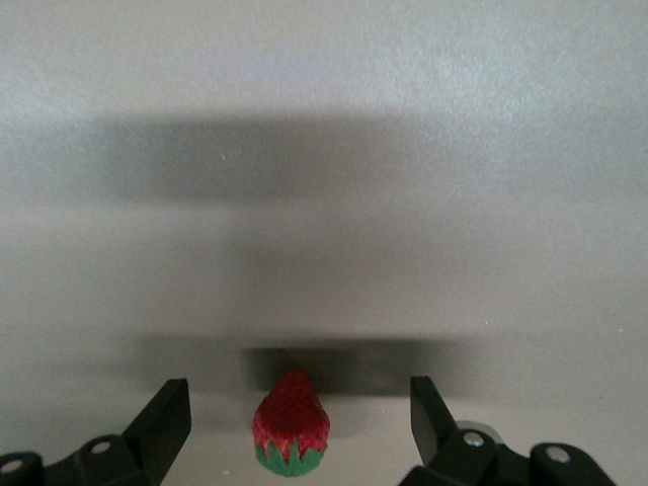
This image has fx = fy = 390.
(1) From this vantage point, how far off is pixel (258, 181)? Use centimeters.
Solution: 14.3 cm
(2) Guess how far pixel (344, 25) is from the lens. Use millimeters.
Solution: 126 mm
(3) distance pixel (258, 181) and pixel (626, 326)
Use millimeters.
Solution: 151 mm
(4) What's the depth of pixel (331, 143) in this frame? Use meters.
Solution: 0.137 m
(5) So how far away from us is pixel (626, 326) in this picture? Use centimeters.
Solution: 14.9 cm
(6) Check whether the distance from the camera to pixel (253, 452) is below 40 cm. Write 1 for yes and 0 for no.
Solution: 1
